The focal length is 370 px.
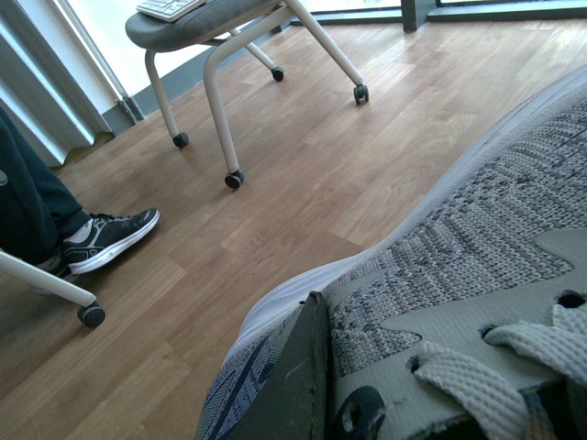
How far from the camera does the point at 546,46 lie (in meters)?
1.04

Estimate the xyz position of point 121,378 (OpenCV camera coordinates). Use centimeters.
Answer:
(-34.5, 30.8, 73.0)

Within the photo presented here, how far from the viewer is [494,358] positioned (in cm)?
6.0

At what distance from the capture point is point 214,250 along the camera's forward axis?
2.971 ft

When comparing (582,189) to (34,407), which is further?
(34,407)

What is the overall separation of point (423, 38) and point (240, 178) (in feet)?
3.00

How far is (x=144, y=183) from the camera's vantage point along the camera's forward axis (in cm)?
123.5

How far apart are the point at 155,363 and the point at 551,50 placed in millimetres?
1298

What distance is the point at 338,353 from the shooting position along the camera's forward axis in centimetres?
7.5

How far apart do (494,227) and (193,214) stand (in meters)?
1.01

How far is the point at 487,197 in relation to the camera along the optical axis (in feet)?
0.30

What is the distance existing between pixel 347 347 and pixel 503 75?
3.929 ft

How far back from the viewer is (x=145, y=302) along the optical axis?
0.86m

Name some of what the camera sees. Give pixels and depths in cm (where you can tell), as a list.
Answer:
- black shoe (111, 238): 94.6 cm
- wheeled chair (214, 69)

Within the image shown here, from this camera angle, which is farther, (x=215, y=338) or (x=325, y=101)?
(x=325, y=101)

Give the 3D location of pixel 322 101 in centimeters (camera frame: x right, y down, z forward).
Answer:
(9.9, -42.3, 124.8)

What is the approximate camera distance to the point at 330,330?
3.31 inches

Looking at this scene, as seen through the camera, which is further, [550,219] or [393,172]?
[393,172]
